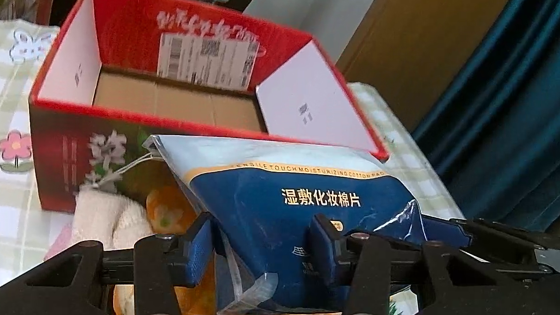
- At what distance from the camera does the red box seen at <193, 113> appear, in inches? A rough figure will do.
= 17
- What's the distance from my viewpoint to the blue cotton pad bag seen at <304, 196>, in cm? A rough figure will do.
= 16
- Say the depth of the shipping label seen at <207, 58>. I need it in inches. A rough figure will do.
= 18
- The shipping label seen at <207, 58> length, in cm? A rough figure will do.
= 13
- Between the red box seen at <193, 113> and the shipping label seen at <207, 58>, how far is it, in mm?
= 76
